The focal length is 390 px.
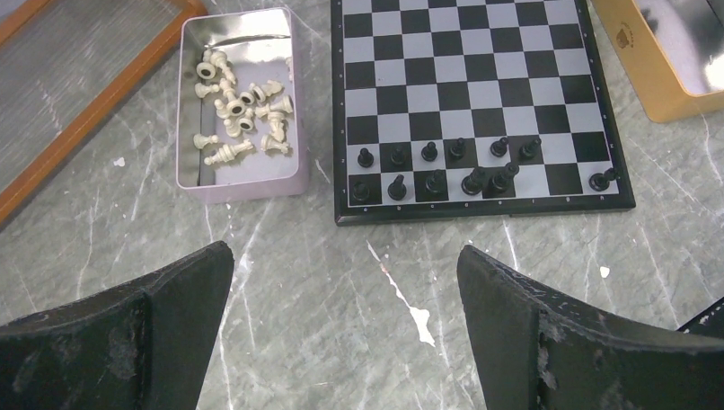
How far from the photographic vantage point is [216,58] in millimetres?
424

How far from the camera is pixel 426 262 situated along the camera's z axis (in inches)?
14.58

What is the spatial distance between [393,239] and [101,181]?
317 mm

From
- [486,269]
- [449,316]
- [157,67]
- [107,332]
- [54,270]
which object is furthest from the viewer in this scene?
[157,67]

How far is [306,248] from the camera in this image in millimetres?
380

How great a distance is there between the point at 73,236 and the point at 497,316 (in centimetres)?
44.3

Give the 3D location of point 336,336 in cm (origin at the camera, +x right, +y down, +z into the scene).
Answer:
(-2.4, 12.1, 35.6)

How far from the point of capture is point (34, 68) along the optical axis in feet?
1.468

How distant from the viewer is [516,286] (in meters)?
0.100

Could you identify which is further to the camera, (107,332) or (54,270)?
(54,270)

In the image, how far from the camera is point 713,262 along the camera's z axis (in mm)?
357

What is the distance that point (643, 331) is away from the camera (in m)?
0.072

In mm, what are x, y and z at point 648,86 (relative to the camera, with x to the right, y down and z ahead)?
(288, -118, 387)

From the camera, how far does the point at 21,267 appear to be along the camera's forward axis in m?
0.388

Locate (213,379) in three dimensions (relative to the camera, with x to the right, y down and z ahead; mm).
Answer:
(-136, 160, 351)

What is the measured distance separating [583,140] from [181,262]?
1.262 feet

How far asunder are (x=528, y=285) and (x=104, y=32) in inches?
21.69

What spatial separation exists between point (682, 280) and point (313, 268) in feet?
1.119

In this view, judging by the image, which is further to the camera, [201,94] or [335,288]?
[201,94]

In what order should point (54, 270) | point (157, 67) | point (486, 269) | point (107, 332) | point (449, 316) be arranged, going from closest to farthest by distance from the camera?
point (107, 332) < point (486, 269) < point (449, 316) < point (54, 270) < point (157, 67)

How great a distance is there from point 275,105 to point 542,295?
366 millimetres

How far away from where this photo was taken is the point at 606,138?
0.379 meters

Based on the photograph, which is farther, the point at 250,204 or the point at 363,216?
the point at 250,204
